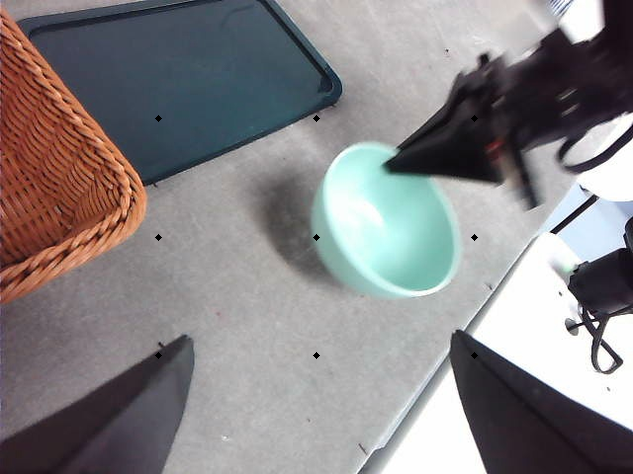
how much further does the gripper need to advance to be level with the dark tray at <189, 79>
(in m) The dark tray at <189, 79> lies ahead of the gripper tips, along the gripper axis, by 0.32 m.
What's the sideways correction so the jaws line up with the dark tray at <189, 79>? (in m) The arm's lateral step to align the jaws with the dark tray at <189, 79> is 0.12 m left.
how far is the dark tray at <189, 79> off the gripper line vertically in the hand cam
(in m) In the eye-in-hand camera, the up/down gap between the gripper's aim and the dark tray at <189, 79> is 0.06 m up.
